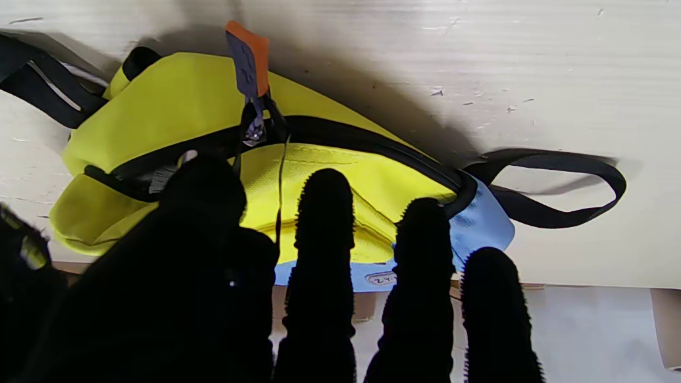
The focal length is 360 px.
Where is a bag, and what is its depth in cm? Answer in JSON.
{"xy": [166, 111], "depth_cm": 18.9}
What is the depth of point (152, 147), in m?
0.20
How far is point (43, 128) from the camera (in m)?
0.30
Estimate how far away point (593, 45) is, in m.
0.18
